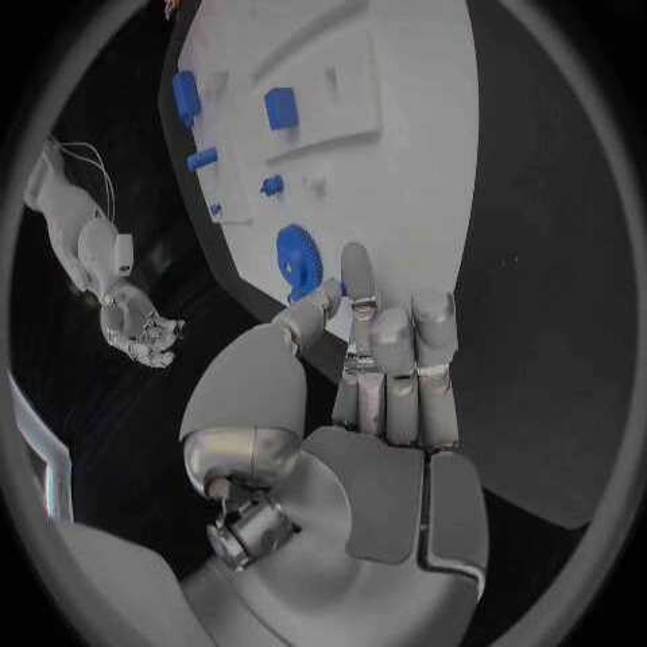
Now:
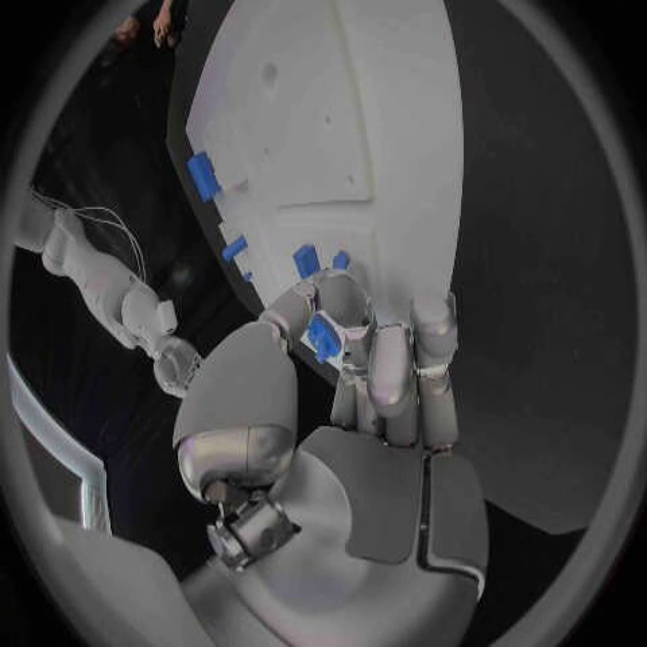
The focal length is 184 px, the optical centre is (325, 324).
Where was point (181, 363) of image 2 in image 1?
[135, 316]
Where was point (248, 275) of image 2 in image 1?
[216, 210]
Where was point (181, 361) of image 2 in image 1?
[135, 315]
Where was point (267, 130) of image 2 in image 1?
out of view
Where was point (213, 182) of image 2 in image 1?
[195, 99]
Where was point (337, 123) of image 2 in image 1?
out of view
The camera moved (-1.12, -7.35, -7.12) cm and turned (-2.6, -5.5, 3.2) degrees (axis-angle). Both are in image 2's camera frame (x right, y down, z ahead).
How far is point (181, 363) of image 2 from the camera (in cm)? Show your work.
Same point in image 1: (135, 316)
Lens distortion: too large to triangulate
Estimated depth ≈ 32.3 cm
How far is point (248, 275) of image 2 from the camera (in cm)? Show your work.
Same point in image 1: (216, 210)
Lens distortion: too large to triangulate
Estimated depth ≈ 31.3 cm
